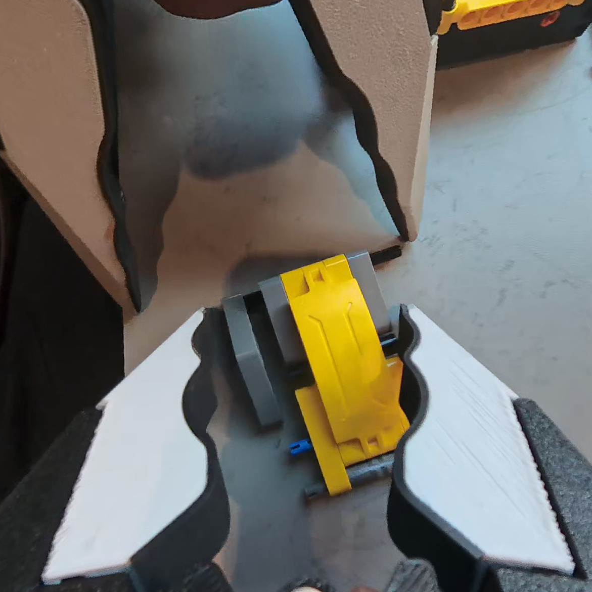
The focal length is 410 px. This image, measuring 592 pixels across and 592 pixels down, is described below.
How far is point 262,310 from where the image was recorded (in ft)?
0.504

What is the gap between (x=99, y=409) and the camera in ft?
0.289

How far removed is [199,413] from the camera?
96 mm

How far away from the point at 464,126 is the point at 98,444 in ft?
0.566

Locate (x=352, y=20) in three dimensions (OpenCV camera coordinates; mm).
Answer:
(14, -63, 106)

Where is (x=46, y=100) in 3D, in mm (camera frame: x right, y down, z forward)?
(-57, -43, 103)

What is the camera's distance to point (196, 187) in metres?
0.171

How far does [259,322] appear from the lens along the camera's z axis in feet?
0.500

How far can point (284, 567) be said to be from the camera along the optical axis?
133 millimetres

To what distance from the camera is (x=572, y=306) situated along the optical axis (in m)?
0.153

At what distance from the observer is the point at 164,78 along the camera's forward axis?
183 millimetres

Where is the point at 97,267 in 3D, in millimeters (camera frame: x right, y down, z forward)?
(-62, -7, 132)

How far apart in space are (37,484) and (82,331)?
196mm

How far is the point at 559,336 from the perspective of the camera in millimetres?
151
